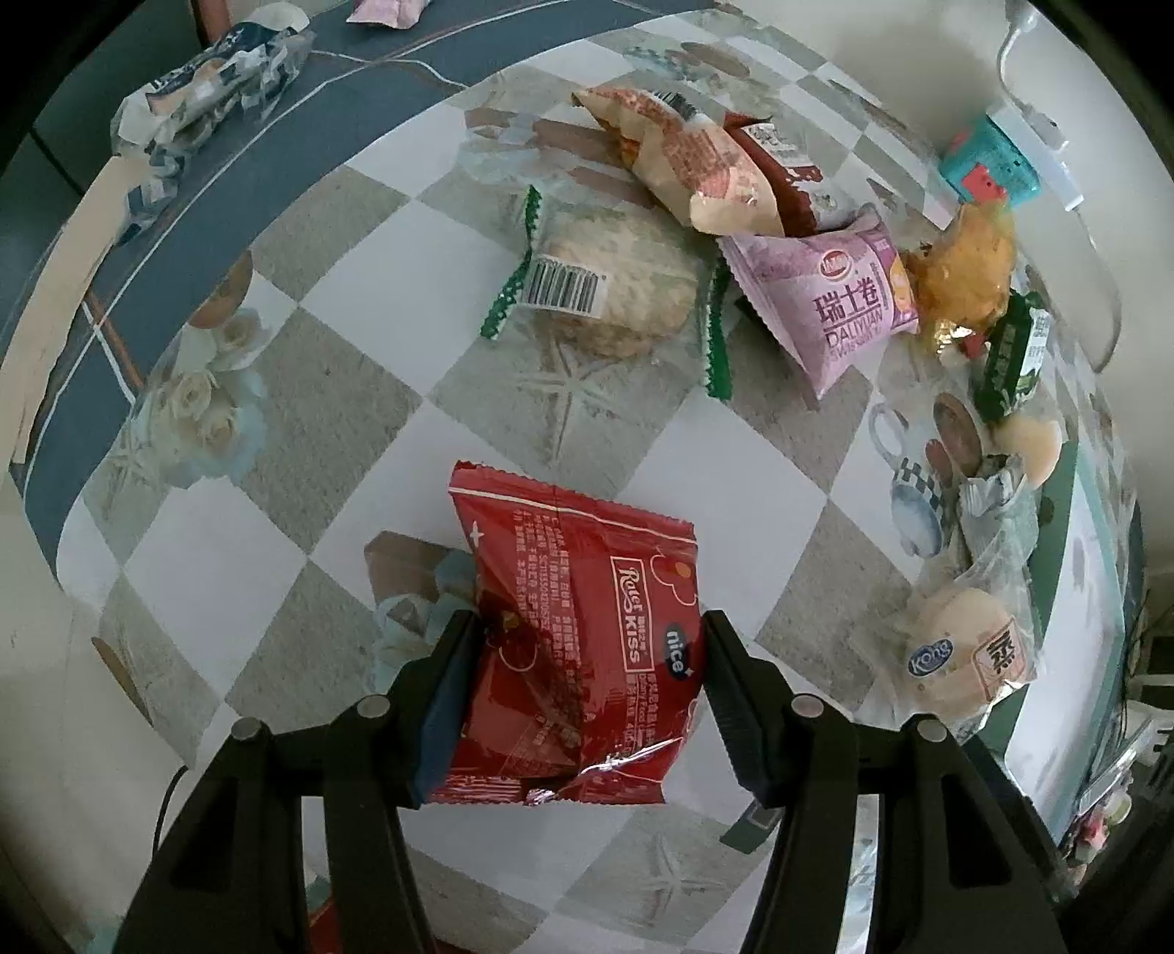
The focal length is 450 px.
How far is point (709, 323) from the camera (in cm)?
14.0
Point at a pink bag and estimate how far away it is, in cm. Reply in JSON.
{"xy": [829, 293], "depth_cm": 12.4}
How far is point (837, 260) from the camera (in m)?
0.123
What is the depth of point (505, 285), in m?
0.128
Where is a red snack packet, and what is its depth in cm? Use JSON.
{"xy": [593, 657], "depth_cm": 9.1}
